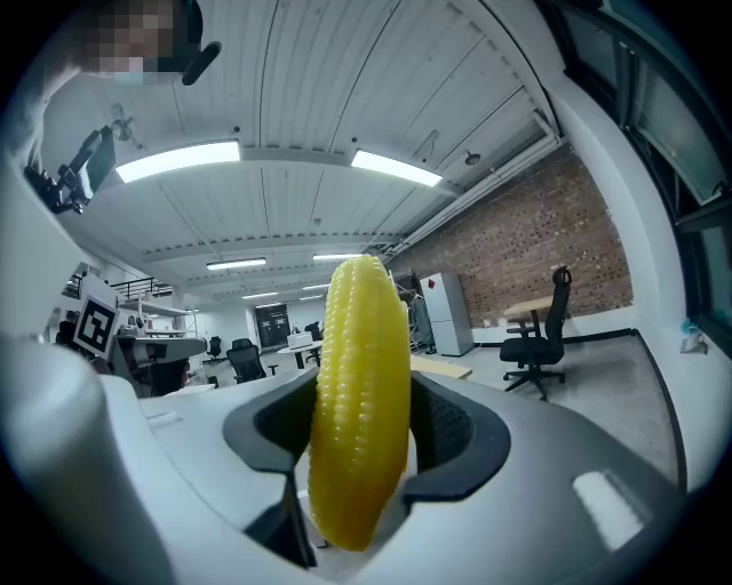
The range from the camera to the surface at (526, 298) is 6.7 ft.
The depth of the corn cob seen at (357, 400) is 0.2 ft.
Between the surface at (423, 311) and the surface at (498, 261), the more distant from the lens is the surface at (423, 311).
